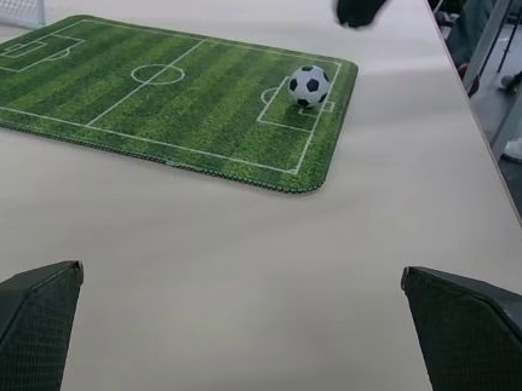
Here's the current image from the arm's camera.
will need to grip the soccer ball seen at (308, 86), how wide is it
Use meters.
0.023 m wide.
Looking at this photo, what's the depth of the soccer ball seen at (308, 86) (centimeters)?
It's 26.3 cm away.
